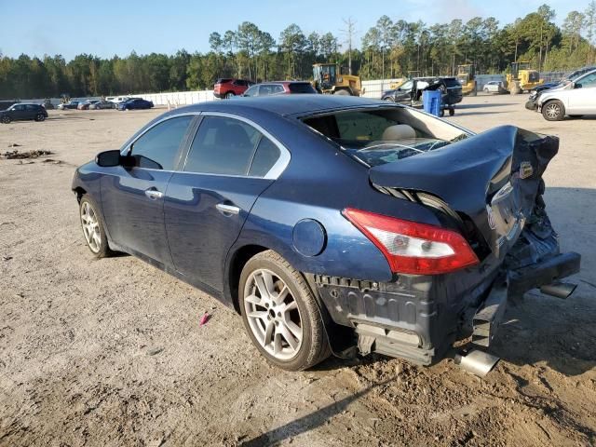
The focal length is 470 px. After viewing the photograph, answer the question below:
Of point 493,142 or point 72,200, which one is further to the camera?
point 72,200

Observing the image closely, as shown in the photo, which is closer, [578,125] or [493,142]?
[493,142]

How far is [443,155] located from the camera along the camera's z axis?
2574 millimetres

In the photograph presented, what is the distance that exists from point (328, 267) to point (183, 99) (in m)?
73.1

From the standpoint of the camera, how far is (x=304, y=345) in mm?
2699

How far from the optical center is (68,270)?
484 cm

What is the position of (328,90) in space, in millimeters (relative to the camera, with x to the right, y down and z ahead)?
(2013, -8828, 31438)

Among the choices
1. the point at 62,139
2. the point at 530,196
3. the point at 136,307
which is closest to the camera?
the point at 530,196

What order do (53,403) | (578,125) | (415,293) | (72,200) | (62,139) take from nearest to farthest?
(415,293)
(53,403)
(72,200)
(578,125)
(62,139)

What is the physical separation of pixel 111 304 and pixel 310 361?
6.95ft

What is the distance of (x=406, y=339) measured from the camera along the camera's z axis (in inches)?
91.7

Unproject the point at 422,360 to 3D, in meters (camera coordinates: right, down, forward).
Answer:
(0.62, 0.68, 2.34)

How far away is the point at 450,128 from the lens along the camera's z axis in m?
3.81

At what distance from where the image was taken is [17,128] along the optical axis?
30.1 metres

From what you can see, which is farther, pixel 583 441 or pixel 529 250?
pixel 529 250

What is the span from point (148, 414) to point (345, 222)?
1.54 m

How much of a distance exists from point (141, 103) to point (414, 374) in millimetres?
62125

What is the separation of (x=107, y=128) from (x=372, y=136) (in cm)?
2604

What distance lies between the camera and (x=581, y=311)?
3480mm

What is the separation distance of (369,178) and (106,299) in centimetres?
280

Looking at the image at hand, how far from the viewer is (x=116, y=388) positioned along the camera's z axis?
2875mm

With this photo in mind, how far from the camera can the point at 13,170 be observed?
39.0 ft

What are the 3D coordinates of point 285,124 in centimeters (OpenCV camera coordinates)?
(-8, -62, 297)
